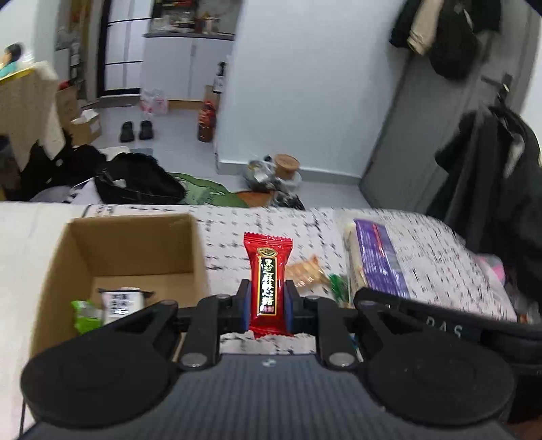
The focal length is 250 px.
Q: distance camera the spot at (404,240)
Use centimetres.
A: about 41.4 cm
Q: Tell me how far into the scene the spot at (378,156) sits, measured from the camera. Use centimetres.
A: about 139.9 cm
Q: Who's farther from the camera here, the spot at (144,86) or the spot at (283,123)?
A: the spot at (144,86)
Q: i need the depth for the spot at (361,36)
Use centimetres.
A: about 94.3 cm
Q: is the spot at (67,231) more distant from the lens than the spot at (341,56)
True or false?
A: false
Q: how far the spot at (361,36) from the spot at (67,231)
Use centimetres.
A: about 139.7 cm
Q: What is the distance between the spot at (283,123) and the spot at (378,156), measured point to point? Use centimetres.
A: about 62.0 cm
